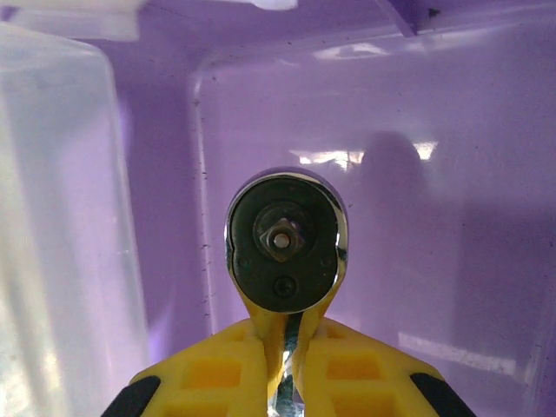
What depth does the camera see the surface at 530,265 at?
around 4.0 in
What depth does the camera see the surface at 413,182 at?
around 4.4 in
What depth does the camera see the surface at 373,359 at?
around 2.8 in
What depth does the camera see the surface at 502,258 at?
around 4.1 in
